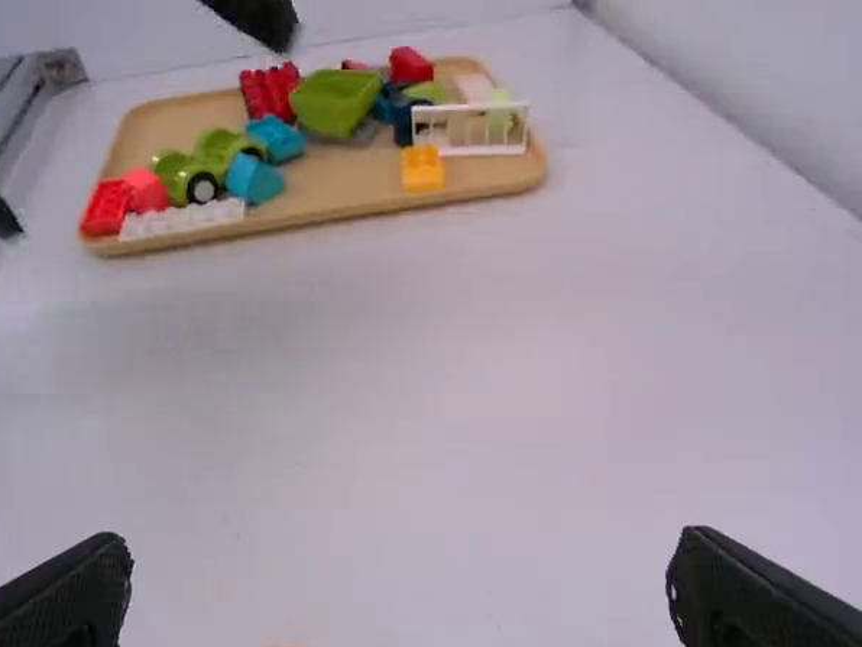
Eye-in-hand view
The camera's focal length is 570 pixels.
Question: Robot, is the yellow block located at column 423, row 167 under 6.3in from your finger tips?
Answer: no

